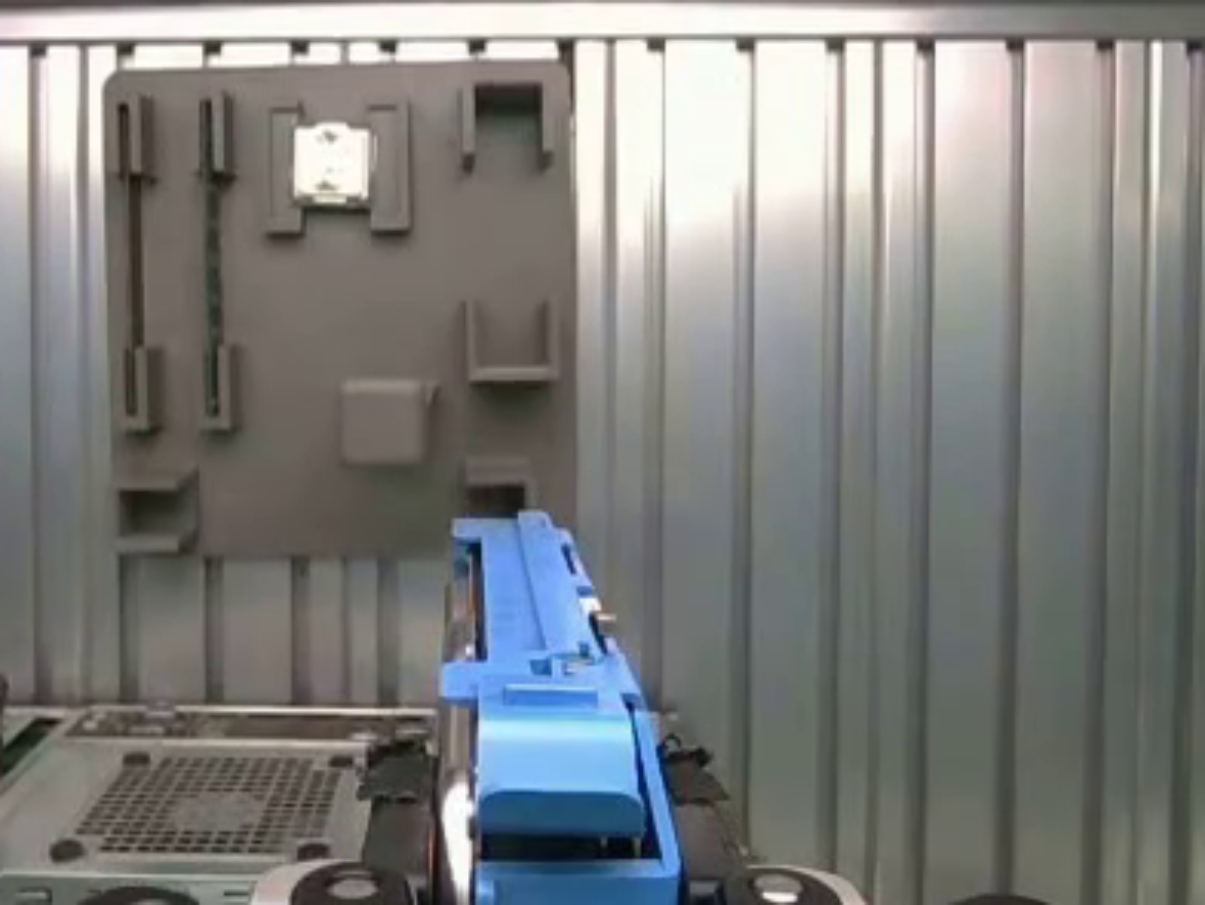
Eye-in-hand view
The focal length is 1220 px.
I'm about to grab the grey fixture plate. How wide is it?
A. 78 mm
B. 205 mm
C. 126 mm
B.
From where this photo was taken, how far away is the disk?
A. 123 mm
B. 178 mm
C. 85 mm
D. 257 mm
A.
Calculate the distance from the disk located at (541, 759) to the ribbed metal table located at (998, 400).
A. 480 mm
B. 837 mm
A.
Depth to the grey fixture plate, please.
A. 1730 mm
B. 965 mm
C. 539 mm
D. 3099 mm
C.
